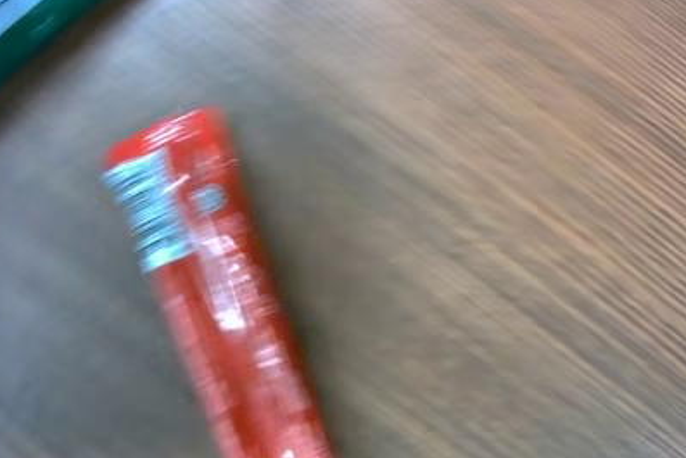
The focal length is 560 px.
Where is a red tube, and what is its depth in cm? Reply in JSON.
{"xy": [171, 177], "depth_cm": 15.3}
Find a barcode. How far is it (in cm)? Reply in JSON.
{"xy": [137, 178], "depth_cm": 15.4}
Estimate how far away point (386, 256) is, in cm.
16.6
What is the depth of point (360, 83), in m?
0.169
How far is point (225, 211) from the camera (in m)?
0.153
